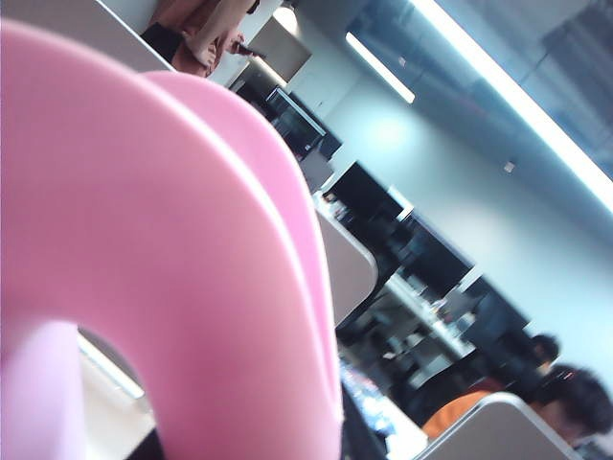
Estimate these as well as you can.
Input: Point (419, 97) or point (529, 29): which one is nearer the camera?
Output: Point (529, 29) is the nearer one.
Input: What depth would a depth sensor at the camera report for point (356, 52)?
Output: It's roughly 16.3 feet from the lens.
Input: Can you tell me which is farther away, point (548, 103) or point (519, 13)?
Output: Point (548, 103), it's more distant.
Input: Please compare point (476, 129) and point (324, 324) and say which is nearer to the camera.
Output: point (324, 324)
